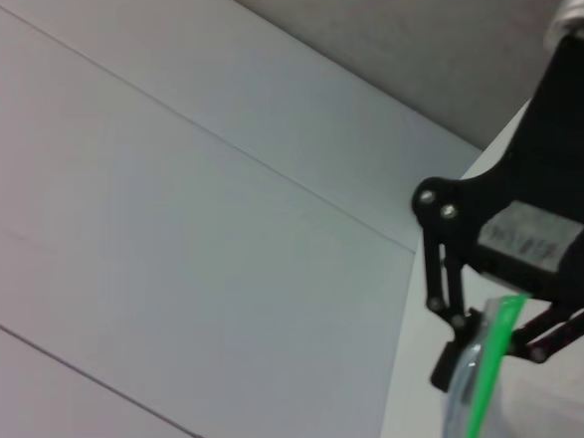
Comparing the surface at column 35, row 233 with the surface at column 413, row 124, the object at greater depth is the surface at column 413, row 124.
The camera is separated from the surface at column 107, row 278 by 61 cm.
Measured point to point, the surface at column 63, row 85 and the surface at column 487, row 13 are 60 cm apart.
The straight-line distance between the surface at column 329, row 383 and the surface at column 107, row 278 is 26 cm.
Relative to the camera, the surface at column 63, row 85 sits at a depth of 73 cm.
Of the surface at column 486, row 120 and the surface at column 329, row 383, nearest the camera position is the surface at column 329, row 383.
